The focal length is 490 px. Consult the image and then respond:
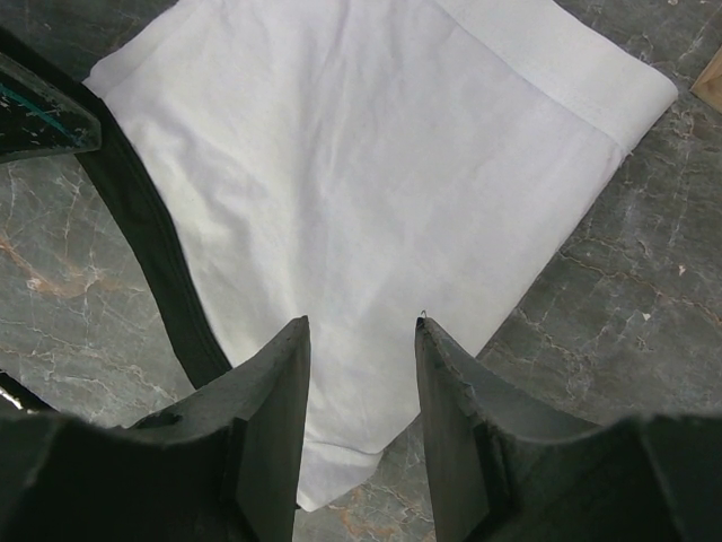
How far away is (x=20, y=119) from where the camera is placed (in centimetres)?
16.6

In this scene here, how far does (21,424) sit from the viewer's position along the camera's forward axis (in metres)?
0.034

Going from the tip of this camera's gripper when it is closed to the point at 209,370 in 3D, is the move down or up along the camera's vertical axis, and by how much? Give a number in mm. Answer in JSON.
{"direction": "down", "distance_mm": 26}

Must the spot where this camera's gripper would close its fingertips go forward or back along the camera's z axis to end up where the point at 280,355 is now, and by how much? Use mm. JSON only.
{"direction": "back", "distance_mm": 40}

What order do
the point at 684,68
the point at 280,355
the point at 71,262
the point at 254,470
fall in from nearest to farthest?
1. the point at 254,470
2. the point at 280,355
3. the point at 684,68
4. the point at 71,262

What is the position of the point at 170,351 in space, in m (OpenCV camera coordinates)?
(-0.084, 0.036, 0.217)

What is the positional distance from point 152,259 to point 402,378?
11.8cm

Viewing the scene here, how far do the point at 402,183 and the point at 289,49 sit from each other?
0.241 ft

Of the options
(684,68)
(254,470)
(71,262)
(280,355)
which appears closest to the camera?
(254,470)

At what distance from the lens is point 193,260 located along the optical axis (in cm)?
20.9

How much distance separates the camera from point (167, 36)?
0.206 metres

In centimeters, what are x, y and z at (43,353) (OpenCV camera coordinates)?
(-14.4, 3.8, 22.1)

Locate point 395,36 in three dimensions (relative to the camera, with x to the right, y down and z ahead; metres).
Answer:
(0.014, -0.096, 0.200)

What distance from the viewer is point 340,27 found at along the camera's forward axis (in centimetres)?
20.2

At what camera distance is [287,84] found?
0.671 feet

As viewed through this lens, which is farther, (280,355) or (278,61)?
(278,61)

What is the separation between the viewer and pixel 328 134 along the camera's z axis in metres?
0.205

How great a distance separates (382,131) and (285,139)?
0.135 ft

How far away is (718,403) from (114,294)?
26.7 centimetres

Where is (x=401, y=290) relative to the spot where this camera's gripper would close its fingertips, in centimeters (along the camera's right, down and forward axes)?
(1.6, -0.9, 5.6)

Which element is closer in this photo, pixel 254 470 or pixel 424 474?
pixel 254 470

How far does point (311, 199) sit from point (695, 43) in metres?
0.169

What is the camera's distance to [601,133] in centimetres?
18.7

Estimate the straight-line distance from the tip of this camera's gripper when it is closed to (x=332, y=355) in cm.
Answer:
5.7

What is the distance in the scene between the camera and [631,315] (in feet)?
0.670

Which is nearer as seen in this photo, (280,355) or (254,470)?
(254,470)

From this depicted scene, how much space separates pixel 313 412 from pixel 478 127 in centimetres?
13.4
